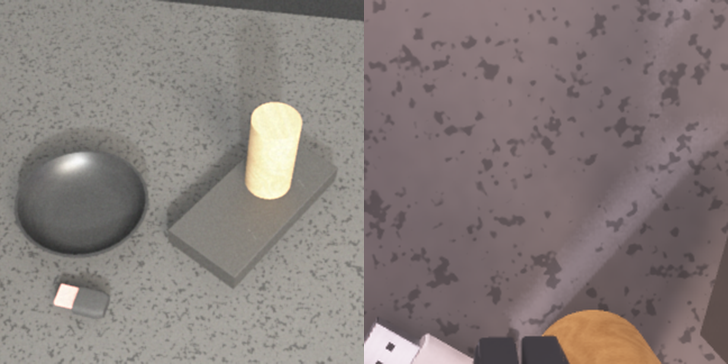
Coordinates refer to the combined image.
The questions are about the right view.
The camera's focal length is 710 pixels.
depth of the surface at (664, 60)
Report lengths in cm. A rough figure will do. Approximately 17 centimetres.
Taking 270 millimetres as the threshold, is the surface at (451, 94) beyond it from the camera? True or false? False.
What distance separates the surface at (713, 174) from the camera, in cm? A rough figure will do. Approximately 18 centimetres.
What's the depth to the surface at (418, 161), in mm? Approximately 164 millimetres.
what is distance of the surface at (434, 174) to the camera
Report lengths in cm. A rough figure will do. Approximately 16 centimetres.
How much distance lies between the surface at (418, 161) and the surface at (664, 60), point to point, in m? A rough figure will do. Approximately 0.06 metres.
